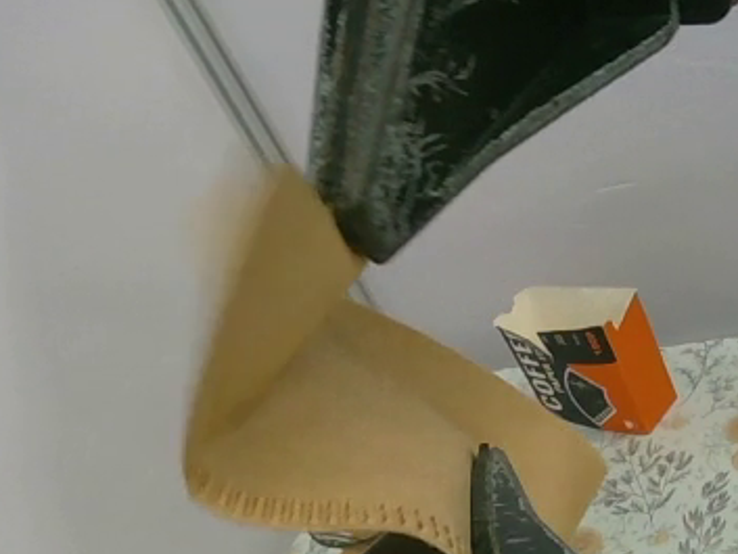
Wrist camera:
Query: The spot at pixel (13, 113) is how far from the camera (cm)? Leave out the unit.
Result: 76.3
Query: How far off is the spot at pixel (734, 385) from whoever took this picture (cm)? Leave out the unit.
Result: 73.5
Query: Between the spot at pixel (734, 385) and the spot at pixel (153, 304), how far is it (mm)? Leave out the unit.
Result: 565
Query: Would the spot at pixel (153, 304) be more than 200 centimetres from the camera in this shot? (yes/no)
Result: no
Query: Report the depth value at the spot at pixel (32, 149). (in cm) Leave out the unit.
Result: 76.9
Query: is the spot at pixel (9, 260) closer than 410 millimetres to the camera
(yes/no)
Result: no
